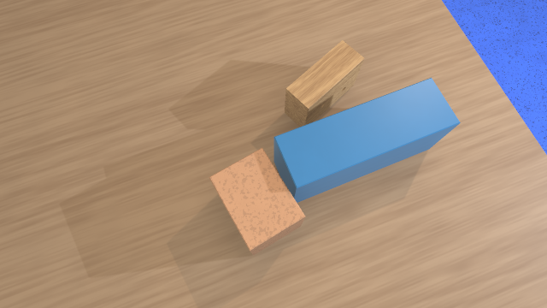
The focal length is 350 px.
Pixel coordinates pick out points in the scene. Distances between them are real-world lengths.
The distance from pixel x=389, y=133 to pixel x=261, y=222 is 13.4 cm.
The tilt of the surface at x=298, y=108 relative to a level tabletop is 90°.
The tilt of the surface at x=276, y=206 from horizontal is 0°.
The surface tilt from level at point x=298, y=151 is 0°.
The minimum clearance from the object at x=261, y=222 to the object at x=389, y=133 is 0.5 cm.
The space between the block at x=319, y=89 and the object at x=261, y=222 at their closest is 5.9 cm.
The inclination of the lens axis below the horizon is 70°.
